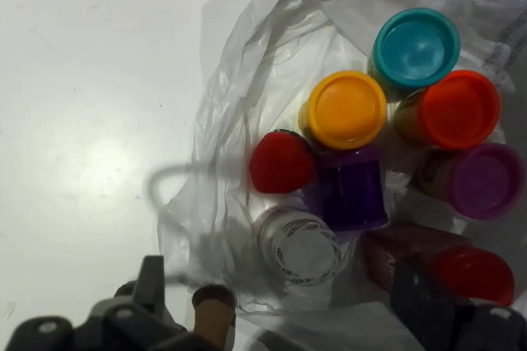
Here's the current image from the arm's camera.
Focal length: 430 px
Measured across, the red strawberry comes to 45 millimeters.
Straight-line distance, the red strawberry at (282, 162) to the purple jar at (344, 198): 52 millimeters.
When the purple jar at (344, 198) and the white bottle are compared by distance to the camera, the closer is the white bottle.
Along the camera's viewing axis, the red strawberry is 297 millimeters out.
